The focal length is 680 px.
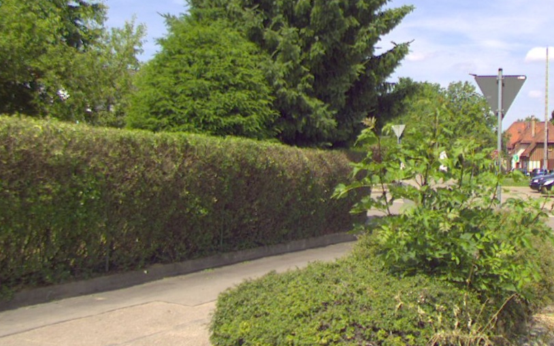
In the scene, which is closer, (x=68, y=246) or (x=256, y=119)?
(x=68, y=246)

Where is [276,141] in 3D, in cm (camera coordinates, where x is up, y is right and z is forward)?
(50, 1, 1103)

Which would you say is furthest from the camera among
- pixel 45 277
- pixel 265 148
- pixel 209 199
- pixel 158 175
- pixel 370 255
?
pixel 265 148

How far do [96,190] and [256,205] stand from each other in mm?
3078

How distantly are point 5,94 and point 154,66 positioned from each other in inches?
471

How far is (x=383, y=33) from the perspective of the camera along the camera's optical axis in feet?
47.0

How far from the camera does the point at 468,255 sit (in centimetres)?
455

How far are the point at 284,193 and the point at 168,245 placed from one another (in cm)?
243

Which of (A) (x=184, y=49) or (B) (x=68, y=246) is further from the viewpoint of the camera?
(A) (x=184, y=49)

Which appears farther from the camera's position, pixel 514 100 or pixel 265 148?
pixel 514 100

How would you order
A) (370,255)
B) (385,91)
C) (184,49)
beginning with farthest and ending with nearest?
(385,91) > (184,49) > (370,255)

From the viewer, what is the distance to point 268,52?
443 inches

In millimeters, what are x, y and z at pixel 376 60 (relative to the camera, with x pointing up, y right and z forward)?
(2039, 1887, 12655)

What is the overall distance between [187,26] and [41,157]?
471 cm

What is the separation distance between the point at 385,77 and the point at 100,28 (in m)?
12.1

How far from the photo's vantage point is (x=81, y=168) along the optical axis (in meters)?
6.88

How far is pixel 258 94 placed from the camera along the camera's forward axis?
10.7 metres

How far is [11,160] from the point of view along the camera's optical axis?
6.20 metres

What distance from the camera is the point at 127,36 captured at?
18880 millimetres

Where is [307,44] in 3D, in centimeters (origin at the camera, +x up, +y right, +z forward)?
(212, 52, 1155)

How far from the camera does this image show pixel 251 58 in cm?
1082

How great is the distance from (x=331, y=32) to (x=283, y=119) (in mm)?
1623

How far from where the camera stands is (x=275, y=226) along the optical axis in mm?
10295
